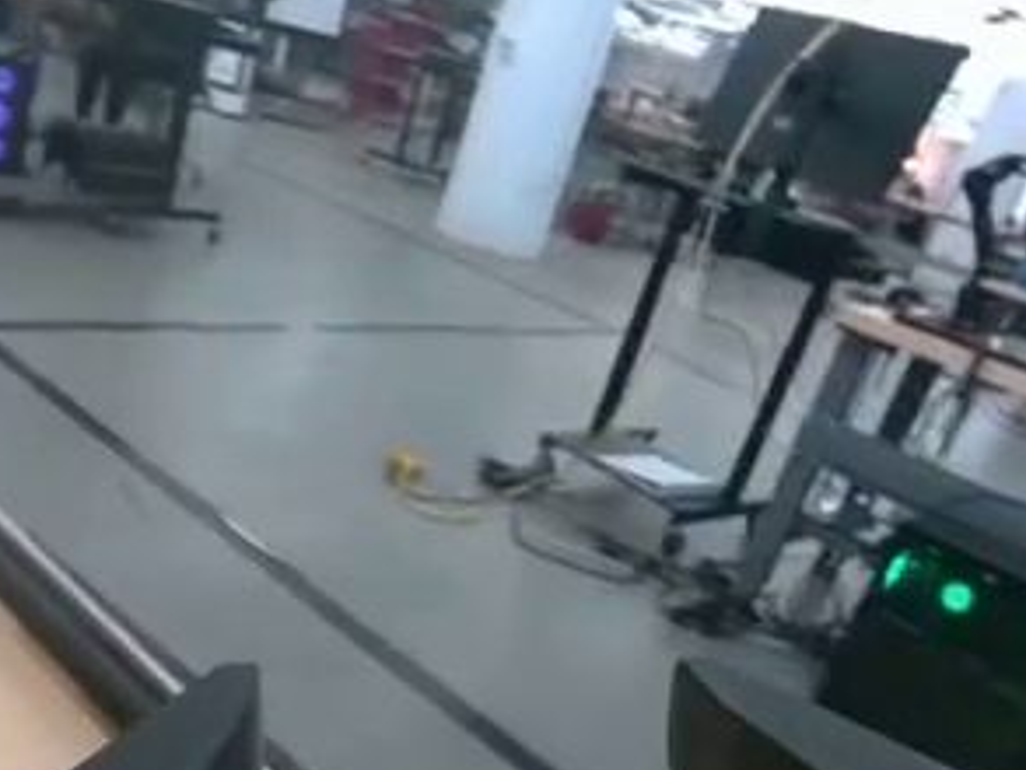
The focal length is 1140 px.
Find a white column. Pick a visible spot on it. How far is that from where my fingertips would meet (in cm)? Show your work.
Where the fingertips would meet: pixel (465, 699), depth ≈ 10.9 cm
White column: pixel (551, 26), depth ≈ 518.4 cm
Ahead = object depth - fingertip depth = 518.4 - 10.9 = 507.5 cm
Right of the fingertips ≈ 88.7 cm
Down from the fingertips ≈ -221.2 cm
Straight-line distance = √(ahead² + right² + down²) = √(507.5² + 88.7² + (-221.2)²) = 560.7 cm
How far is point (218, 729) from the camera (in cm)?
8.9
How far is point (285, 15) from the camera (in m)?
5.669
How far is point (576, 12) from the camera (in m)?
5.145
